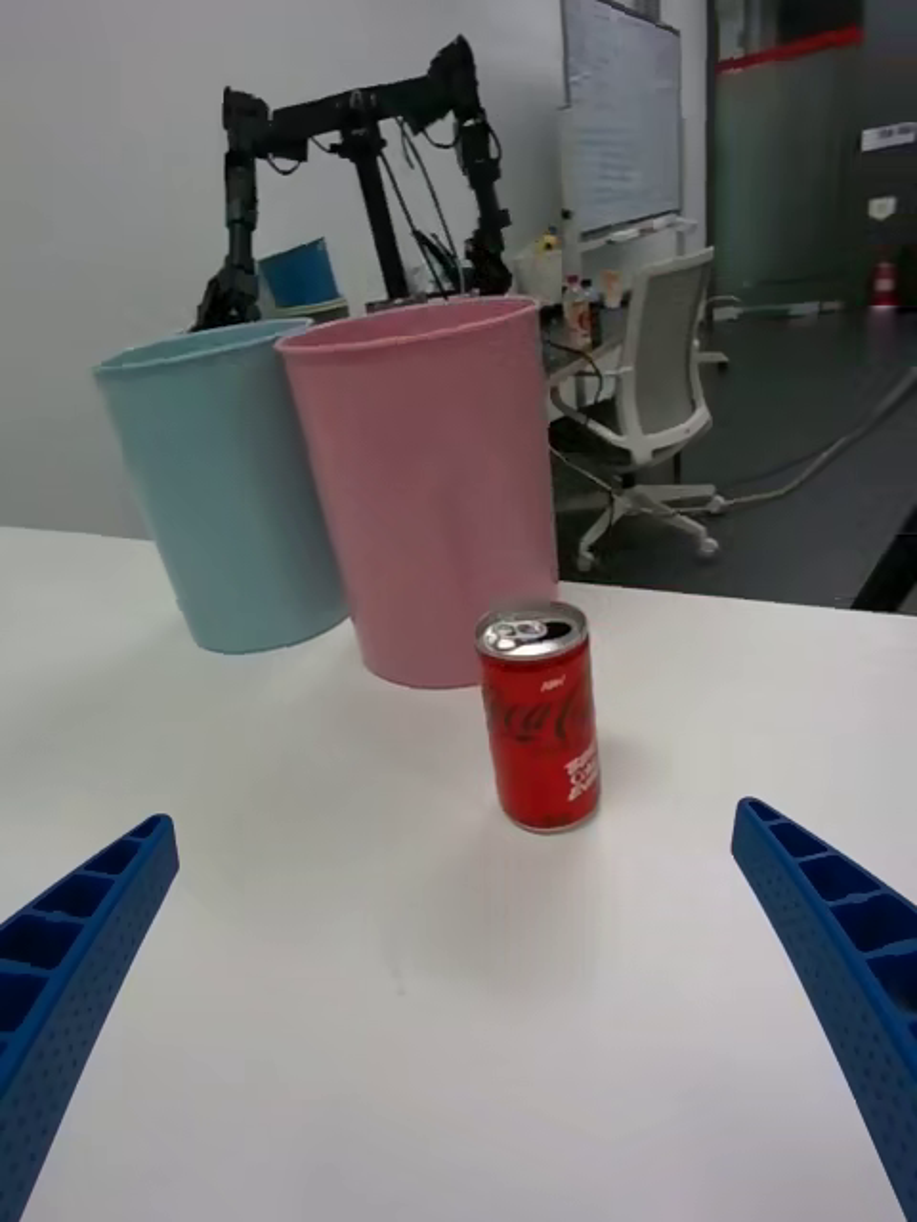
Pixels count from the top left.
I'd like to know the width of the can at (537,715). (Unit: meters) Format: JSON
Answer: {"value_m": 0.049}
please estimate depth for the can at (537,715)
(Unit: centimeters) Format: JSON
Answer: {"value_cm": 33.2}
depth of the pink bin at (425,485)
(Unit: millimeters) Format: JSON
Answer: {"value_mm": 427}
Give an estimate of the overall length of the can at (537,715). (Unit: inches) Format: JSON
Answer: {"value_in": 4.4}
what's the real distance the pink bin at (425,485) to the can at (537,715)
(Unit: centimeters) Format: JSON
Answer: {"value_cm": 16.0}
